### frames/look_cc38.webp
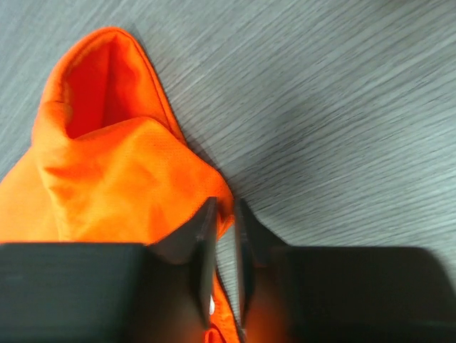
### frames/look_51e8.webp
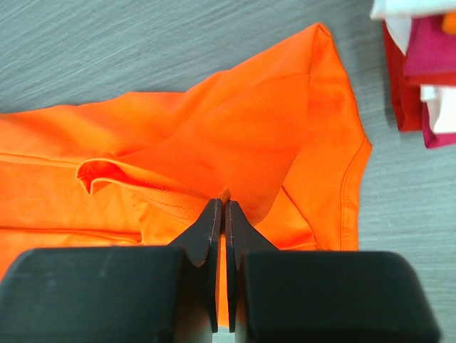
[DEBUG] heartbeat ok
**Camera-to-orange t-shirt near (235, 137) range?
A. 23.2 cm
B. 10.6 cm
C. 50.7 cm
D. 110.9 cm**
A

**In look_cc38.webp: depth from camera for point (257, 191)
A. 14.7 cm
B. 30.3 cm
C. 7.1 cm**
A

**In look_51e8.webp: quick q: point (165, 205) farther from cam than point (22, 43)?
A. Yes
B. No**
B

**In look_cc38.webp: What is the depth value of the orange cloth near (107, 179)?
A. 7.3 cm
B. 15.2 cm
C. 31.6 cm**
B

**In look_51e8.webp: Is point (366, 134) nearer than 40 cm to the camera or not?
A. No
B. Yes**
B

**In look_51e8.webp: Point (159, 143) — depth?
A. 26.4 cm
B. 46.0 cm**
A

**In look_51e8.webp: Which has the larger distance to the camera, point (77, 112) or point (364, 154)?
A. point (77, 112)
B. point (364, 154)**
A

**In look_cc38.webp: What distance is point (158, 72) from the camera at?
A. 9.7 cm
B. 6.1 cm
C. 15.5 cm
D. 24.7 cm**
C

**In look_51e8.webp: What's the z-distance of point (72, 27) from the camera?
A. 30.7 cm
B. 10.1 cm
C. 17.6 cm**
A

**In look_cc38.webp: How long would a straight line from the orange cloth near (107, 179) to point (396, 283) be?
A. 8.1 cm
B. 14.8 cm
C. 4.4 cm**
B

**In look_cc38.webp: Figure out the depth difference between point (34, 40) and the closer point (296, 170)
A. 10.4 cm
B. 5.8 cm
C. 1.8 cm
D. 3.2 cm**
B

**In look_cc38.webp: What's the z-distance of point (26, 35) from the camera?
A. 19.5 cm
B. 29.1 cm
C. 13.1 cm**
A

